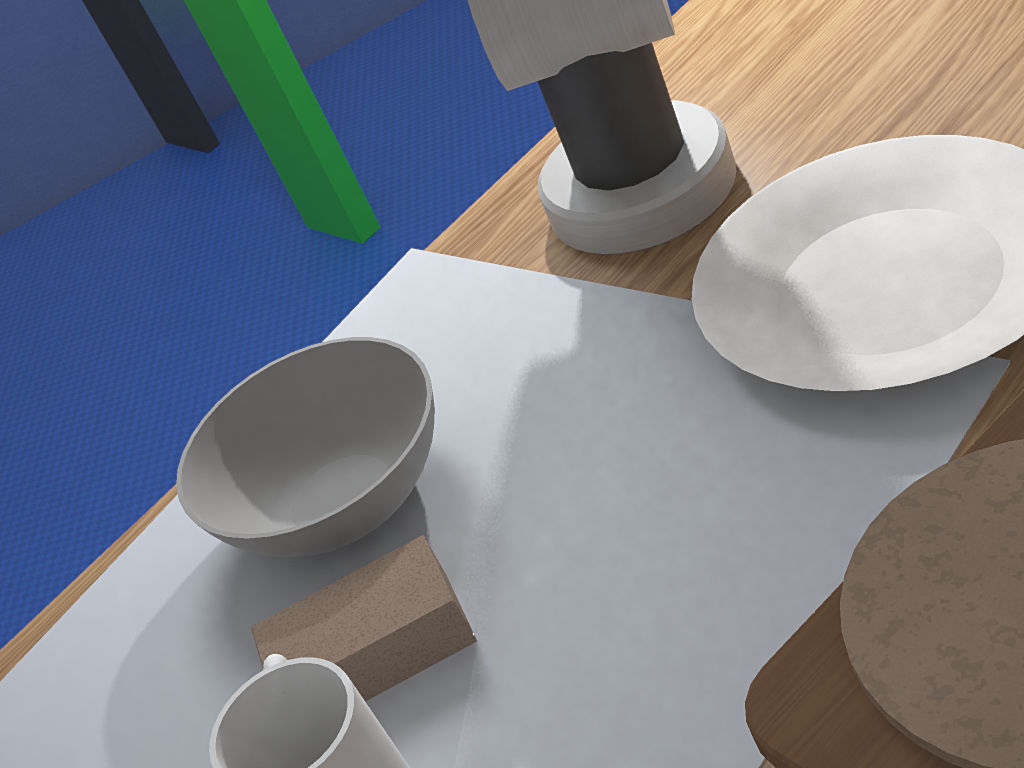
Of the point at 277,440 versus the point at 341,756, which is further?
the point at 277,440

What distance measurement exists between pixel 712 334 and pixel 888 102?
10.18 inches

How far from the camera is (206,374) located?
2.578 metres

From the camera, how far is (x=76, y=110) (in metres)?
3.183

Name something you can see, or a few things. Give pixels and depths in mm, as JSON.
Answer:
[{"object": "plate", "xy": [871, 266], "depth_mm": 884}, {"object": "bowl", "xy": [311, 448], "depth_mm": 934}]

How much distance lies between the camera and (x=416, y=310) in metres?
1.021

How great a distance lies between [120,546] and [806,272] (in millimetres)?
457

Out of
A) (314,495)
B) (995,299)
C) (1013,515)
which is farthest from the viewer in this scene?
(314,495)

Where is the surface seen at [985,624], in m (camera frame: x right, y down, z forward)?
(0.107, 0.054, 0.340)

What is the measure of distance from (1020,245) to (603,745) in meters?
0.374

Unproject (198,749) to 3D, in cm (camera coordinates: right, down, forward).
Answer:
(-16.5, 19.3, 79.5)

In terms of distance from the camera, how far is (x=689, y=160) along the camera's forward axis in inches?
38.47

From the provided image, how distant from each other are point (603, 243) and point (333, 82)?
92.98 inches

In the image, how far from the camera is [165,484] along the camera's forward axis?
2.388 metres

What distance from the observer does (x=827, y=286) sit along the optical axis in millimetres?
885

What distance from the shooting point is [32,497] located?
2.490m

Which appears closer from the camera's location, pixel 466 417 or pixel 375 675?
pixel 375 675

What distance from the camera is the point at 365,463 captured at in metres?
0.914
